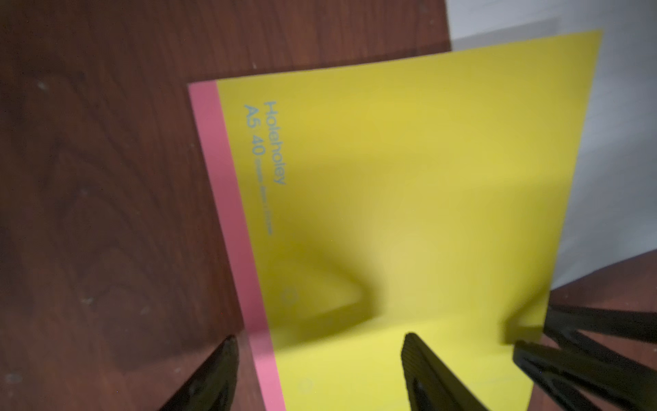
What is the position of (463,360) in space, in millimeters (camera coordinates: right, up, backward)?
(76, -78, -126)

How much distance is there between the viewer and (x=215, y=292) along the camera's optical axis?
0.333 feet

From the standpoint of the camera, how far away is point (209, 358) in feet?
0.252

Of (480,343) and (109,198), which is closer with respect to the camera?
(109,198)

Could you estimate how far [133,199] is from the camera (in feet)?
0.289

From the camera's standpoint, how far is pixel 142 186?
8.8 centimetres

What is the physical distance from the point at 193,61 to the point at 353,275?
10.1 cm

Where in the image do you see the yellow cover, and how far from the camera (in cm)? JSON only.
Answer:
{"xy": [408, 177], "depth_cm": 9.6}

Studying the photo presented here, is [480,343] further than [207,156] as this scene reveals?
Yes

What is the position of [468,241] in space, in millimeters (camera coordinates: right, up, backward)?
(67, -14, -107)

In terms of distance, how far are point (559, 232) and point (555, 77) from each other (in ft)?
0.219

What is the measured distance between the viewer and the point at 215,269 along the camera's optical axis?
0.099 metres

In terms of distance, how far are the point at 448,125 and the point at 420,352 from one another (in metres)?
0.080

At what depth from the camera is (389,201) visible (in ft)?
0.323

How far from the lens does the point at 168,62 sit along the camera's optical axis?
8.0cm

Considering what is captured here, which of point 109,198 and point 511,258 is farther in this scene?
point 511,258

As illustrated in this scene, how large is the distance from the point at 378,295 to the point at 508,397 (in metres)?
0.116

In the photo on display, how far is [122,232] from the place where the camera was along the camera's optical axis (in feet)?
0.297
